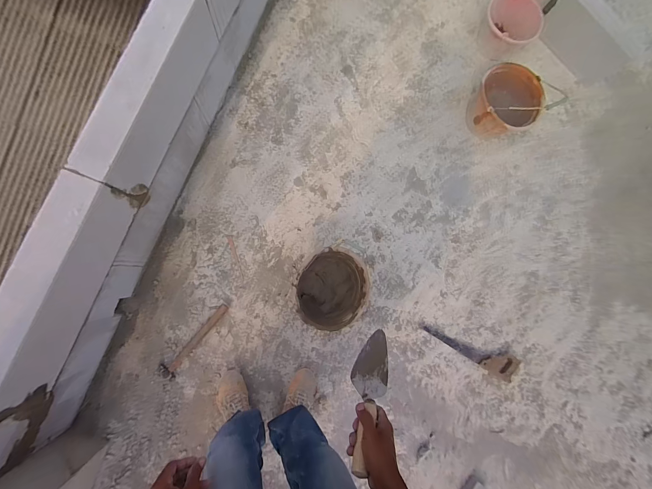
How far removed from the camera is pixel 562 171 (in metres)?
1.334

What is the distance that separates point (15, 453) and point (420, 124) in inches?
66.69

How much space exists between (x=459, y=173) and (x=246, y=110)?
0.955 meters

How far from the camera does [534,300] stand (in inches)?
49.90

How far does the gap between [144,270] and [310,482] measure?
2.867 feet

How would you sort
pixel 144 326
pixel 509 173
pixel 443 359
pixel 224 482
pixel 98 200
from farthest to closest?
pixel 509 173, pixel 443 359, pixel 144 326, pixel 98 200, pixel 224 482

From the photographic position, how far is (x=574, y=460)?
1.203m

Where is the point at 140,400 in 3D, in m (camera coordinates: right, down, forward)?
(-0.643, 0.540, 1.013)

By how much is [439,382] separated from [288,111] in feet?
4.194

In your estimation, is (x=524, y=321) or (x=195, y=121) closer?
(x=195, y=121)

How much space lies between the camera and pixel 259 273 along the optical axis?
114.6 centimetres

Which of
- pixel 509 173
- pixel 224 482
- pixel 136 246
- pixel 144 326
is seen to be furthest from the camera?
pixel 509 173

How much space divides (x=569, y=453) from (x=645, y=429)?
0.400 meters

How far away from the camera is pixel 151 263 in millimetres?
1083

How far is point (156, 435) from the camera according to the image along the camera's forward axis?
1.007m

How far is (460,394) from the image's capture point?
119.1 centimetres

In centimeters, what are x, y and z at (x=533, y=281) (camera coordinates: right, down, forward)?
(90.8, 16.3, 127.9)

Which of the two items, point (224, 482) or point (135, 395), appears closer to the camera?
point (224, 482)

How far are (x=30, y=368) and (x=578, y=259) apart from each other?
6.482 feet

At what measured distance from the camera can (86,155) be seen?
2.346ft

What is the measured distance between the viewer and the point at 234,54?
44.49 inches

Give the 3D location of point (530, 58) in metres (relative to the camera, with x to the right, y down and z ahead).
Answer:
(0.909, -0.828, 1.297)

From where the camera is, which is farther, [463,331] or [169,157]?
[463,331]
